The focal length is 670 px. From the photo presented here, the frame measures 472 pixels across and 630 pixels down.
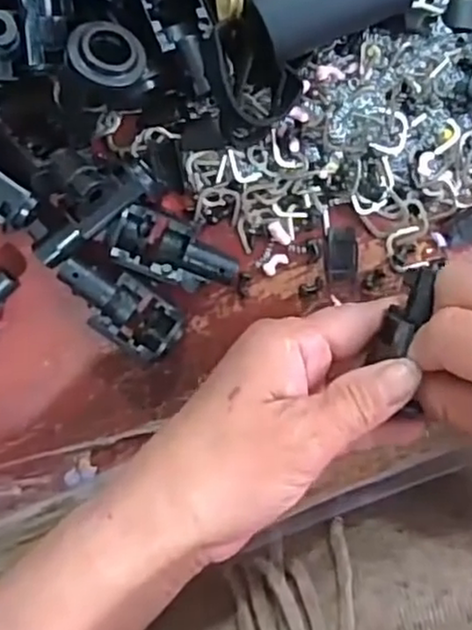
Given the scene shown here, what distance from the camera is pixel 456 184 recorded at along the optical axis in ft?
0.930

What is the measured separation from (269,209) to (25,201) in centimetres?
9.8

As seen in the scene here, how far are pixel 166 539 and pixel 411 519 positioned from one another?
0.416 ft

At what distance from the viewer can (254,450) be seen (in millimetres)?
225

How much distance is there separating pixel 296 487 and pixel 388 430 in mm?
60

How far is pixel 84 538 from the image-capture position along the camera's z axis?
229 mm

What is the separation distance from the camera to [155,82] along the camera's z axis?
9.93 inches

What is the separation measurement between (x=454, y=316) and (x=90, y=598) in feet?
0.471

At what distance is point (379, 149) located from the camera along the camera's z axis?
0.909ft

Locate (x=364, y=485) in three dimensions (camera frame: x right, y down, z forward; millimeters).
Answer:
(55, 68, 297)

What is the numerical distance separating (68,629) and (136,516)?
40 mm

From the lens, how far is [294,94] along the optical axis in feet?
0.839

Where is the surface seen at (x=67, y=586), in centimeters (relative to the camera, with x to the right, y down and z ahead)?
(-5.0, 7.9, 22.9)

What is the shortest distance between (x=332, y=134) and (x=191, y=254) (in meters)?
0.076

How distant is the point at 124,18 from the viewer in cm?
24.9

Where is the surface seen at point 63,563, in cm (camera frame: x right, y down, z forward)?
(-5.2, 7.3, 23.0)

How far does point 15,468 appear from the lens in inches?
11.92

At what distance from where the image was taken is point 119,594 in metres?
0.229
